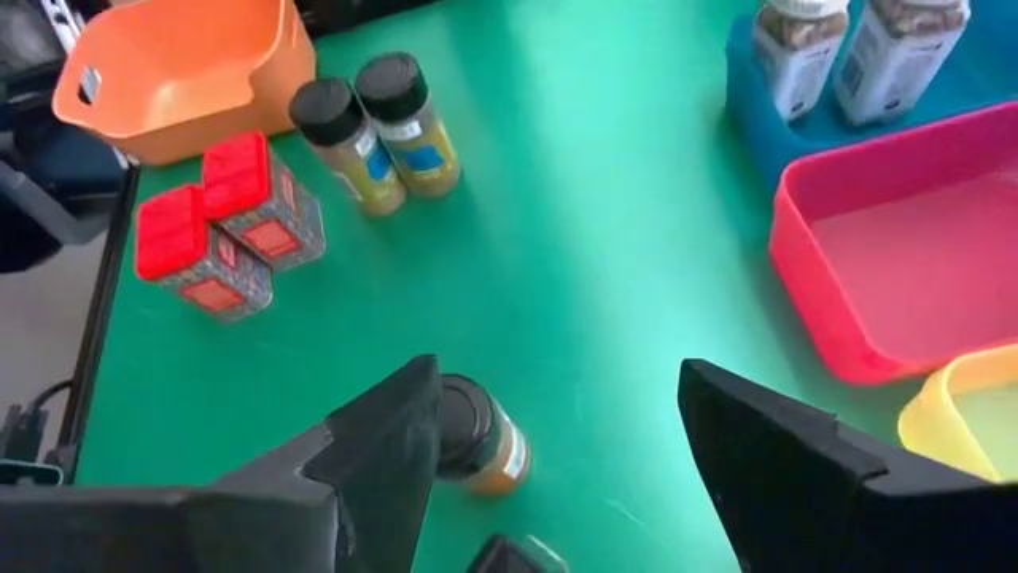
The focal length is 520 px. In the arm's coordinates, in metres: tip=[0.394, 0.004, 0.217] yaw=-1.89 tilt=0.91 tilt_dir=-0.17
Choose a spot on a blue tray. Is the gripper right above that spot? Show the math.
Blue tray: pixel (974, 85)
Where the gripper would land: (604, 514)
Error right in the picture: about 0.285 m
Error up in the picture: about 0.273 m
Picture right, in the arm's axes = (cos(yaw), sin(yaw)) = (cos(-1.89), sin(-1.89)) = (-0.314, -0.949)
Picture up, in the arm's axes = (-sin(yaw), cos(yaw)) = (0.949, -0.314)
Move = error right * picture right + error up * picture up = 0.285 * (-0.314, -0.949) + 0.273 * (0.949, -0.314) = (0.170, -0.356) m
Target = tip + move = (0.394, 0.004) + (0.170, -0.356) = (0.564, -0.352) m
Distance to move = sqrt(0.170^2 + (-0.356)^2) = 0.395 m
Lined up (within 0.02 m)? 0.395 >= 0.02, so no
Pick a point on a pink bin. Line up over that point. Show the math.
Pink bin: pixel (896, 229)
Where the gripper would land: (604, 514)
Error right in the picture: about 0.202 m
Error up in the picture: about 0.165 m
Picture right, in the arm's axes = (cos(yaw), sin(yaw)) = (cos(-1.89), sin(-1.89)) = (-0.314, -0.949)
Picture up, in the arm's axes = (-sin(yaw), cos(yaw)) = (0.949, -0.314)
Move = error right * picture right + error up * picture up = 0.202 * (-0.314, -0.949) + 0.165 * (0.949, -0.314) = (0.093, -0.244) m
Target = tip + move = (0.394, 0.004) + (0.093, -0.244) = (0.487, -0.240) m
Distance to move = sqrt(0.093^2 + (-0.244)^2) = 0.261 m
Lined up before moving (within 0.02 m)? 0.261 >= 0.02, so no
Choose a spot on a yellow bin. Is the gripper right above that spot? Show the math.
Yellow bin: pixel (966, 444)
Where the gripper would land: (604, 514)
Error right in the picture: about 0.159 m
Error up in the picture: about 0.016 m
Picture right, in the arm's axes = (cos(yaw), sin(yaw)) = (cos(-1.89), sin(-1.89)) = (-0.314, -0.949)
Picture up, in the arm's axes = (-sin(yaw), cos(yaw)) = (0.949, -0.314)
Move = error right * picture right + error up * picture up = 0.159 * (-0.314, -0.949) + 0.016 * (0.949, -0.314) = (-0.035, -0.156) m
Target = tip + move = (0.394, 0.004) + (-0.035, -0.156) = (0.359, -0.152) m
Distance to move = sqrt((-0.035)^2 + (-0.156)^2) = 0.160 m
Lined up (within 0.02 m)? 0.160 >= 0.02, so no
